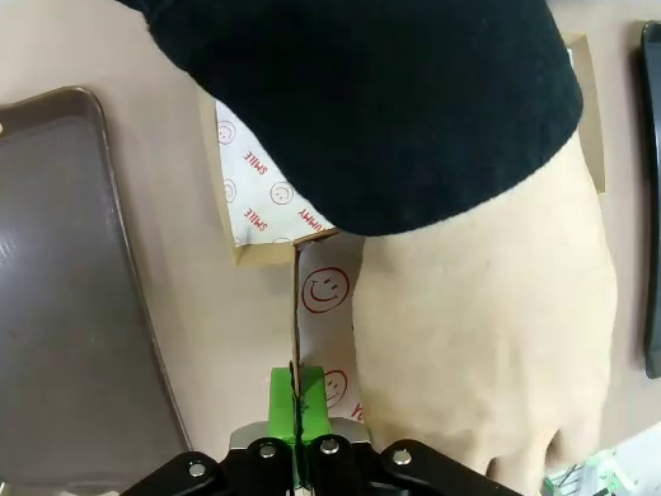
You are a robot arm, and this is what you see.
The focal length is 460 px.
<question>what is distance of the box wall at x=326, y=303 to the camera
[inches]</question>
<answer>6</answer>
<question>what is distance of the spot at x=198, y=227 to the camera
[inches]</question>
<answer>14</answer>
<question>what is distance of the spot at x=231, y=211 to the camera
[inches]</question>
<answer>14</answer>
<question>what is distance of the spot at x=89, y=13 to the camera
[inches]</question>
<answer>12</answer>
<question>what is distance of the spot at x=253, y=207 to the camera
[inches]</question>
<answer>14</answer>
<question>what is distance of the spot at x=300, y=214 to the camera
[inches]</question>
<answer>14</answer>
